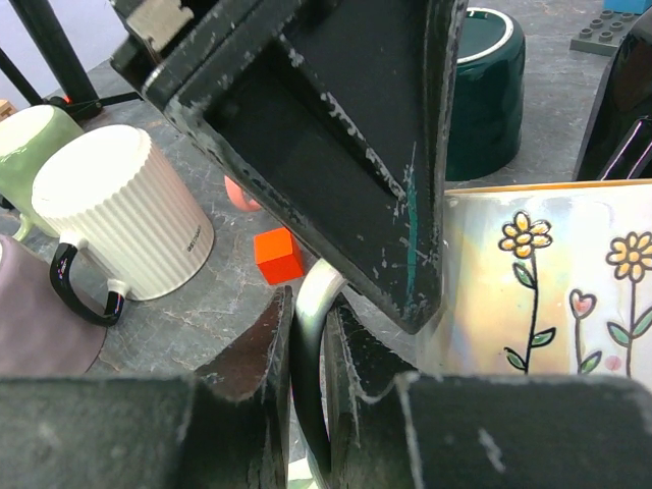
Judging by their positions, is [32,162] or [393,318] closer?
[393,318]

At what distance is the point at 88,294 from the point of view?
314 millimetres

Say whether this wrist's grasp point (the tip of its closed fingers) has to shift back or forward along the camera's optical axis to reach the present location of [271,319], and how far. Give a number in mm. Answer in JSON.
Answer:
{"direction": "back", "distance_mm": 39}

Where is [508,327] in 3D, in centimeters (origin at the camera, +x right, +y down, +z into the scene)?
(4.5, 2.1, 11.0)

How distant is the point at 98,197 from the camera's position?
0.254 m

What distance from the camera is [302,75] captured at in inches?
3.38

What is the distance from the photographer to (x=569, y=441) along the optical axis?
0.032 meters

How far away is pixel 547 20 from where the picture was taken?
41.9 cm

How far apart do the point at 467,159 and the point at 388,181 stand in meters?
0.220

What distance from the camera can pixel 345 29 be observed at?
0.303ft

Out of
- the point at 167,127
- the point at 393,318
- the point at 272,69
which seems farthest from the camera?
the point at 167,127

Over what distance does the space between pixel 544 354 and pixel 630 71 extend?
163 millimetres

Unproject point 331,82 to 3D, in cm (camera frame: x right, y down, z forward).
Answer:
(0.1, -3.4, 9.2)

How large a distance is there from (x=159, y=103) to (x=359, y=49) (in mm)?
44

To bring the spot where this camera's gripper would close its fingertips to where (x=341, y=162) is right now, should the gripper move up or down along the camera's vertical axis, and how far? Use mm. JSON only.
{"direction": "up", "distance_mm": 36}

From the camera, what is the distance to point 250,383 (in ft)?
0.230

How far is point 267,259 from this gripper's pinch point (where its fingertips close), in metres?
0.136

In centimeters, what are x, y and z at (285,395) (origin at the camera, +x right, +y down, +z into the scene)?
(-0.9, 3.5, 10.1)

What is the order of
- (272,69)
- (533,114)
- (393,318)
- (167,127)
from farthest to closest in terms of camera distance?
(167,127), (533,114), (393,318), (272,69)

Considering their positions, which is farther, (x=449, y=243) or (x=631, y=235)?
(x=449, y=243)

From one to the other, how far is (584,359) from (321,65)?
90mm

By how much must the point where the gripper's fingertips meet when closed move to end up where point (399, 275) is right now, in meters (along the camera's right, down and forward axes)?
(0.024, -0.009, -0.037)

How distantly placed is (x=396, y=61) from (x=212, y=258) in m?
0.257

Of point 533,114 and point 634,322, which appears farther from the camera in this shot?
point 533,114

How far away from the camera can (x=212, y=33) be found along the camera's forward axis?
7.5 centimetres

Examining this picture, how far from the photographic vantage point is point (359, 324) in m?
0.106

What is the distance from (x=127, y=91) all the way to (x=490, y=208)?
57.6 cm
